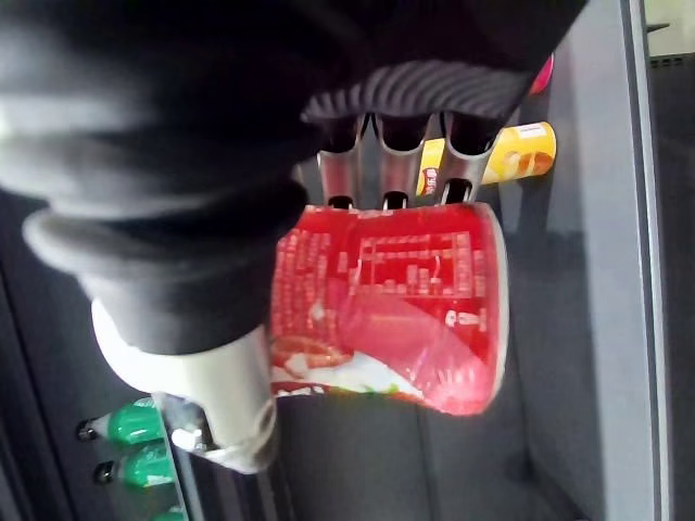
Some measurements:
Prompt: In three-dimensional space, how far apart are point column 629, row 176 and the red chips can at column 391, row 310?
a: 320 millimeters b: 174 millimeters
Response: a: 320 millimeters

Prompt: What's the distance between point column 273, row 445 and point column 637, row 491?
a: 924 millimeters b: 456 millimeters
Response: b: 456 millimeters

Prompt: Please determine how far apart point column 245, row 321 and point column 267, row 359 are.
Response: 15 millimeters

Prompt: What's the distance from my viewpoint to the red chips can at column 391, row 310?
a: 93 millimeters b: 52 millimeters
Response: a: 93 millimeters

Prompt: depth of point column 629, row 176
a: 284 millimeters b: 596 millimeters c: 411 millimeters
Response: a: 284 millimeters

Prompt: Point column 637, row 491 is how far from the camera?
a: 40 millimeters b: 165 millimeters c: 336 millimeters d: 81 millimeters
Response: c: 336 millimeters

